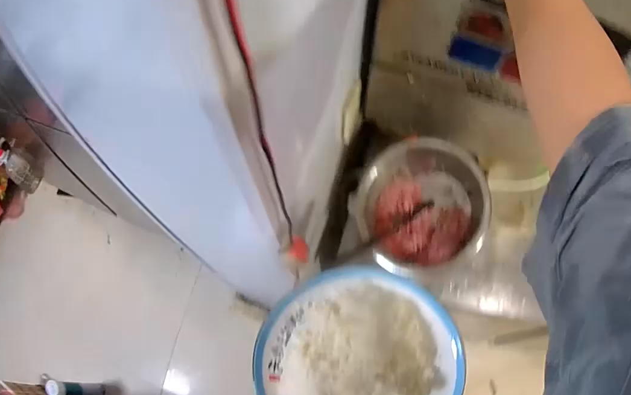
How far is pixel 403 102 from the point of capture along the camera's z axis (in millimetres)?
659

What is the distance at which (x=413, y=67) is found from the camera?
559 millimetres

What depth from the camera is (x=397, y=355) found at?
386 mm

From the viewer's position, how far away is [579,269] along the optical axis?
16.9 cm

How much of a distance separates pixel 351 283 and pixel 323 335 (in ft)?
0.248

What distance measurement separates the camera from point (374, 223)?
696 mm

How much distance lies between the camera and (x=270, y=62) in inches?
9.76

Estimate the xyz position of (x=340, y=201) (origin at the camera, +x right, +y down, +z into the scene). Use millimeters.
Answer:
(59, 9, 870)

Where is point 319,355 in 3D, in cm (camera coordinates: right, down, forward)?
(0.0, 18.0, 39.9)

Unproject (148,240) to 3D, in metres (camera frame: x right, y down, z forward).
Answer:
(-0.820, 0.209, 1.675)

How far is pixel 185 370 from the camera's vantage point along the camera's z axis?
58.42 inches

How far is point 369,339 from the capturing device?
1.252ft

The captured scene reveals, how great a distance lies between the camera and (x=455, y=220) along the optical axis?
2.175 ft
